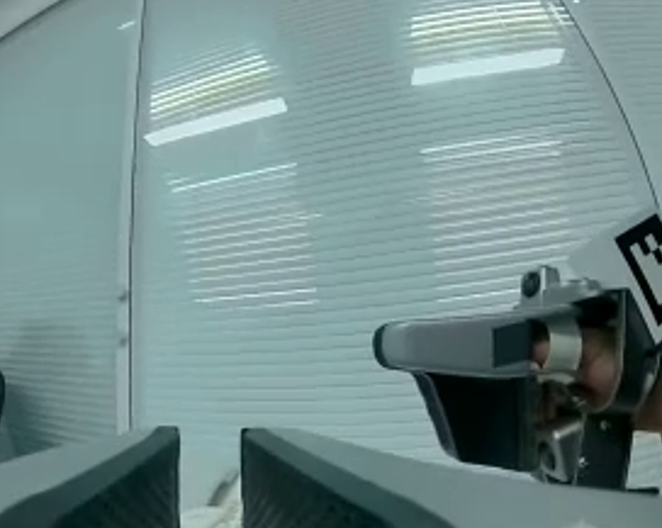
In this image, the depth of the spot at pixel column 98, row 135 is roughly 81.2 cm.
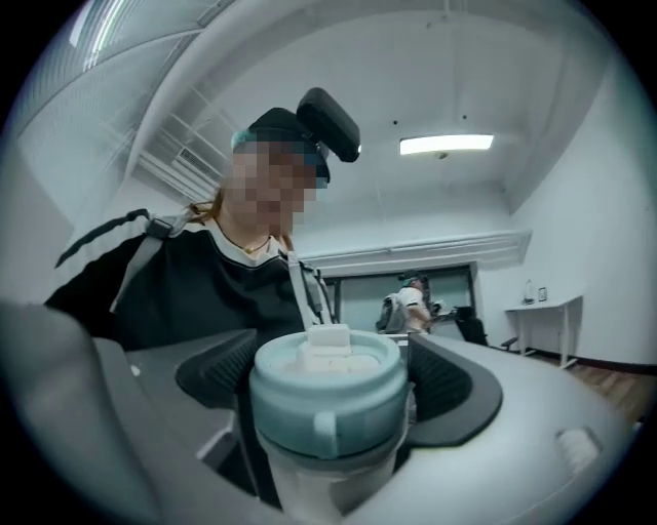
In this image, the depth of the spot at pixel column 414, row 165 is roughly 224.9 cm.
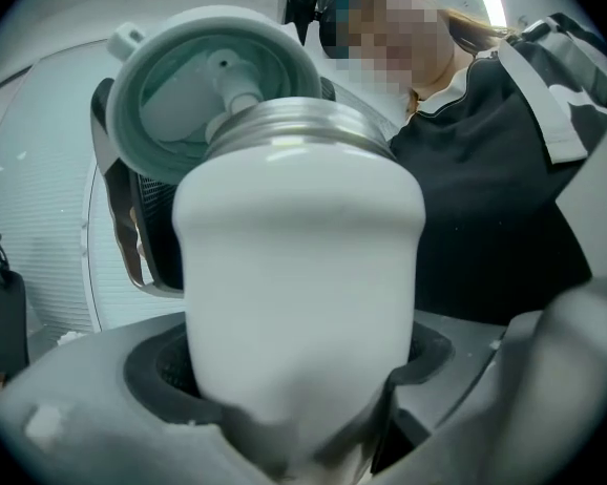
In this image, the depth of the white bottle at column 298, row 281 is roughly 5.2 cm.
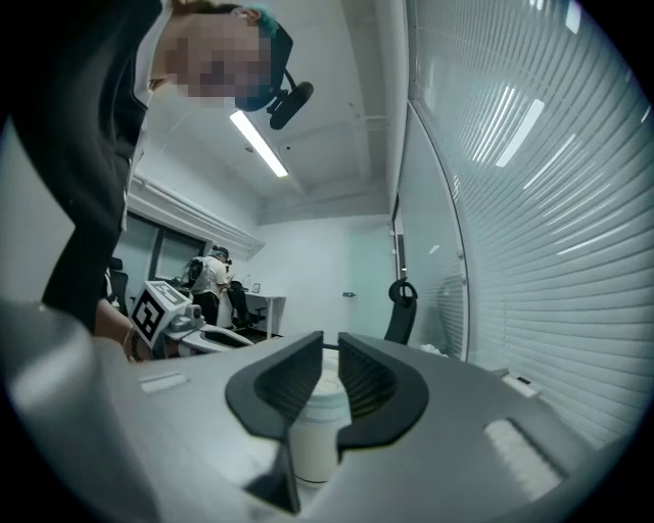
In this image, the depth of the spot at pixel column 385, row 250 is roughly 258.9 cm.
